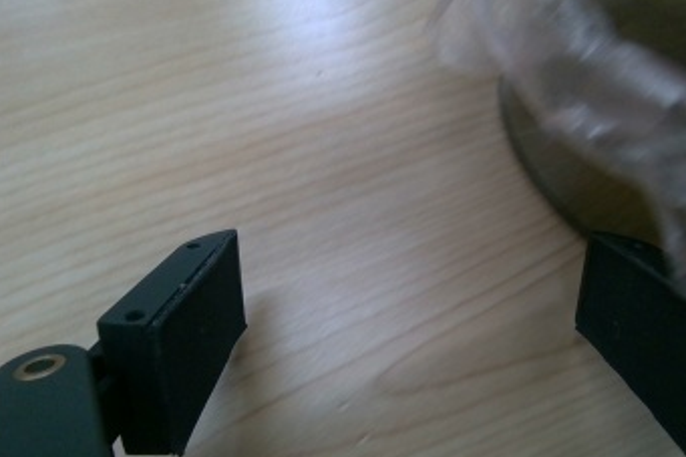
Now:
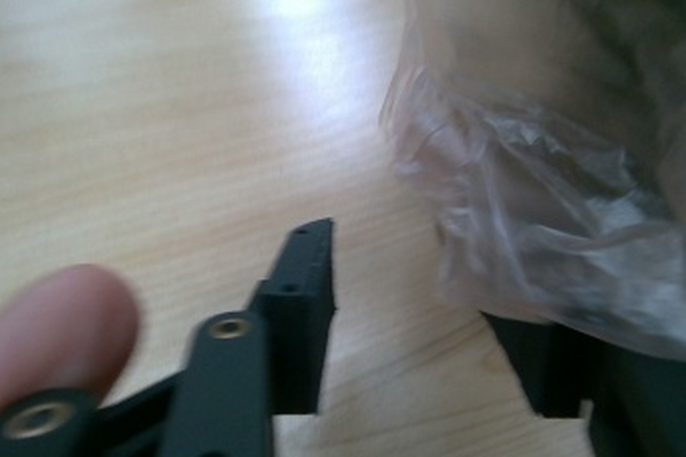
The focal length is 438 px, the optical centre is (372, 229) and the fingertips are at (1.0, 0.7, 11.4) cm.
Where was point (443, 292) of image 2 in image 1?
[509, 220]
